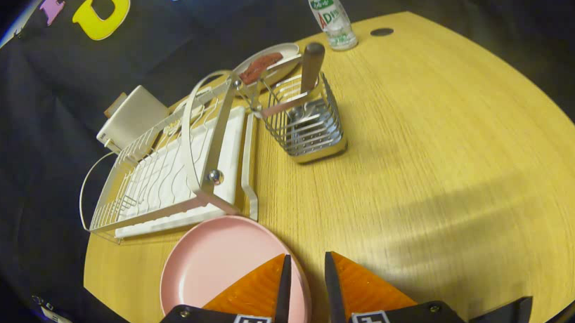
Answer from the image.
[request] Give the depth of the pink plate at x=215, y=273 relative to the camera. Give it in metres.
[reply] 0.215 m.
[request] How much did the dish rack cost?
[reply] I can't tell its price from a photo.
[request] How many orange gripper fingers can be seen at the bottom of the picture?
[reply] There are two orange gripper fingers.
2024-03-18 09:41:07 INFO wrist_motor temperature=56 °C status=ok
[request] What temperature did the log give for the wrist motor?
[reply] The log gave a wrist motor temperature of 56 °C.
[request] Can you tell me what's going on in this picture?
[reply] A robot gripper is over a wooden table that holds a white dish rack, a wire cutlery basket, a pink plate and a bottle.
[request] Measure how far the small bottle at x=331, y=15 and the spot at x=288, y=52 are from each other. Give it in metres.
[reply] 0.181 m.
